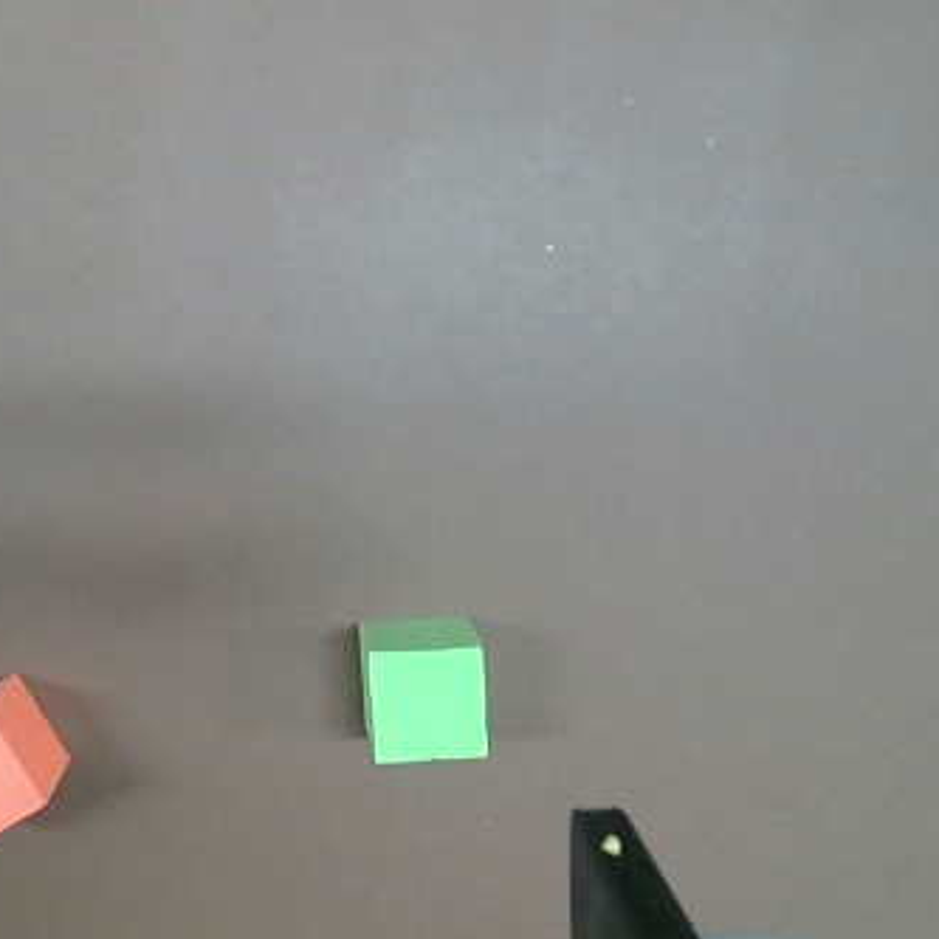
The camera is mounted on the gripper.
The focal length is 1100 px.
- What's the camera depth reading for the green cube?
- 55.3cm
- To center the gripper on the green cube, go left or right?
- right
